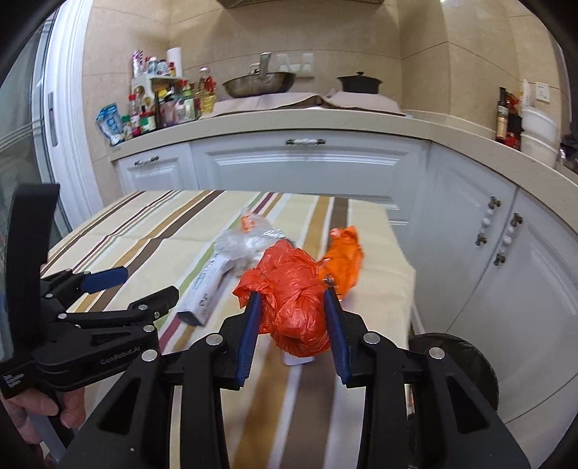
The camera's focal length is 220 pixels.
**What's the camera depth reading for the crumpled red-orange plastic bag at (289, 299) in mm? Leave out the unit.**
115

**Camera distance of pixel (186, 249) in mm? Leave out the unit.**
306

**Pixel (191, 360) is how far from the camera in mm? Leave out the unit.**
63

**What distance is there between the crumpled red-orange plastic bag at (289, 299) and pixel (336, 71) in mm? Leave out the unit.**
1232

